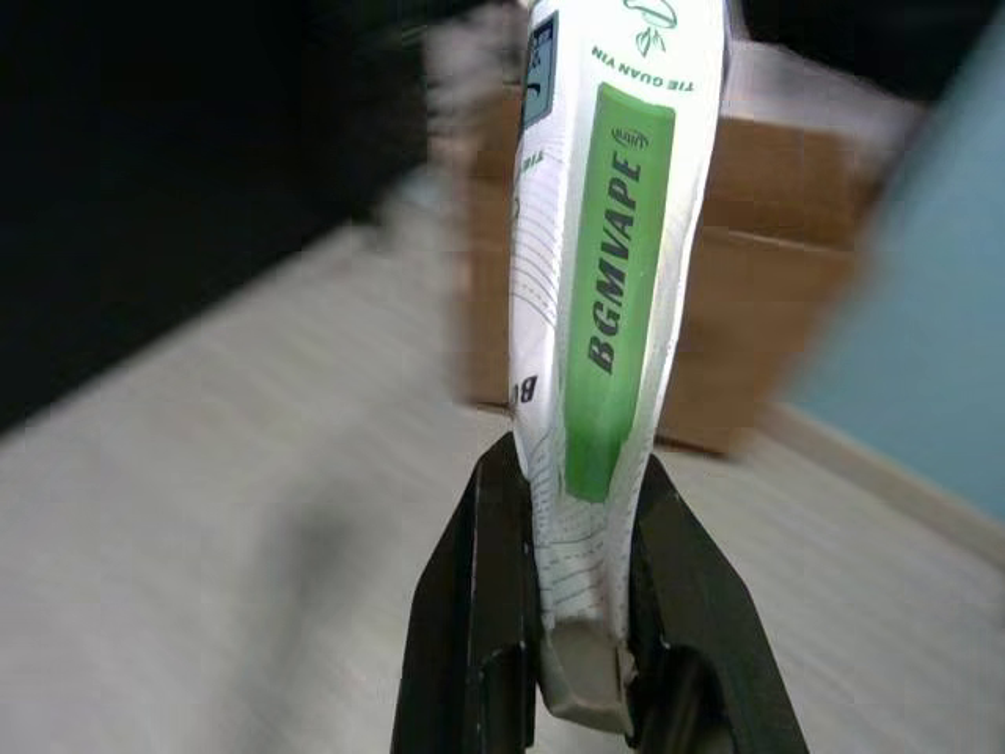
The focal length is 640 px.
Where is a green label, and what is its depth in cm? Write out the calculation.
Position in the image: (633, 129)
Edge pixels: (587, 499), (637, 98)
Span in the image = √((637 - 587)² + (499 - 98)²) = 404 px
Physical span ≈ 4.5 cm
Distance = focal length · physical span / span in the image = 640 · 4.5 / 404 = 7.1 cm
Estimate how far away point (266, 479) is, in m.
0.902
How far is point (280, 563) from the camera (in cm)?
84.1
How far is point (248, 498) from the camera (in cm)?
88.6
